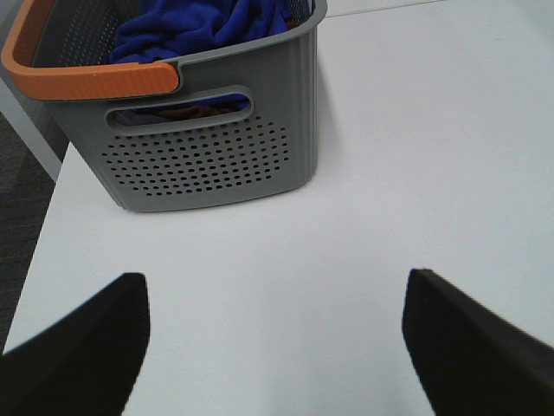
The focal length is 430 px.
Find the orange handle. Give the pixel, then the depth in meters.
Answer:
[86,78], 0.312 meters

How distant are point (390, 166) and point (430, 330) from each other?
1.263 ft

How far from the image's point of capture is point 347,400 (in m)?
0.33

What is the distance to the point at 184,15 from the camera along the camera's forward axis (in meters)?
0.52

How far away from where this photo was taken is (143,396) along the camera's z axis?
1.140 feet

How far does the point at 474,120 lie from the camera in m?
0.51

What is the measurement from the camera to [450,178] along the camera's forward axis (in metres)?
0.46

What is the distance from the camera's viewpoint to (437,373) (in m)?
0.10

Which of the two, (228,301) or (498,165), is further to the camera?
(498,165)

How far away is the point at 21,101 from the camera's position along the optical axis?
540 mm

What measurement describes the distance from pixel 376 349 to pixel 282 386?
0.266 feet

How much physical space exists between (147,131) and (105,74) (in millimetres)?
63

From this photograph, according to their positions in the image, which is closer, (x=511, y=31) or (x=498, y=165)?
(x=498, y=165)

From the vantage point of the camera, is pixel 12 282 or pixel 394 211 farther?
pixel 12 282

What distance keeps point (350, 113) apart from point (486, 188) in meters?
0.18

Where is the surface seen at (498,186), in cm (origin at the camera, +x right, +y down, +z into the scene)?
(22.8, -0.2, 44.2)

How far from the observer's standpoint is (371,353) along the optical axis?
34.9 centimetres

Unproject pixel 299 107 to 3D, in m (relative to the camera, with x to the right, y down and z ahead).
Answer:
(0.021, -0.072, 0.377)
